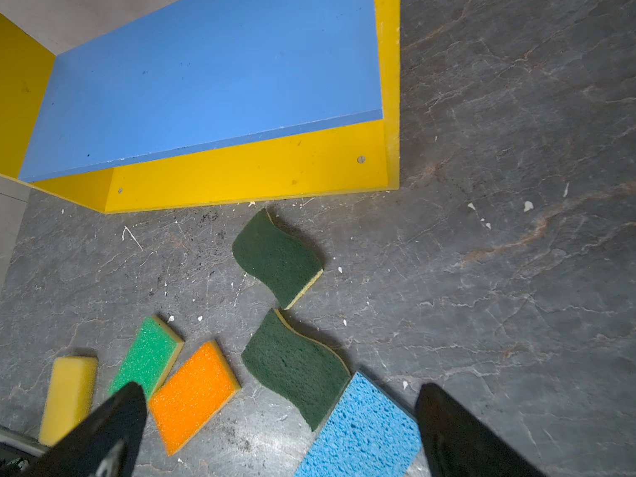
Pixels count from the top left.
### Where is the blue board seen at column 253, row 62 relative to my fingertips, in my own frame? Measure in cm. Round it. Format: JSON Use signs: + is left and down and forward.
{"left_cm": 2, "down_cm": -10, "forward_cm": 25}

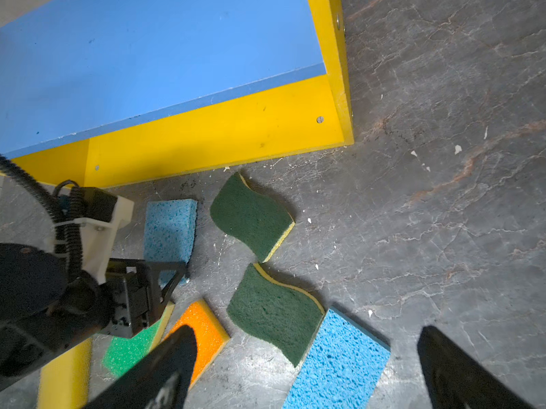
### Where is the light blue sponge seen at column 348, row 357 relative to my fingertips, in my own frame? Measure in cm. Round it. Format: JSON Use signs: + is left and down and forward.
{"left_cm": -5, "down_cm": 17, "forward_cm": 9}

